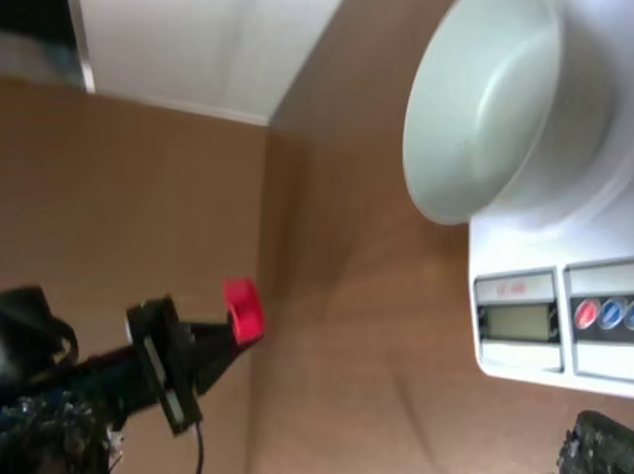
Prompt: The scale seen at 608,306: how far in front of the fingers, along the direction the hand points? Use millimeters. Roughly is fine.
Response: 125

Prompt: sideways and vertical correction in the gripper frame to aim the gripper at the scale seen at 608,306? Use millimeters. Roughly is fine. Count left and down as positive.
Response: [-126, 45]

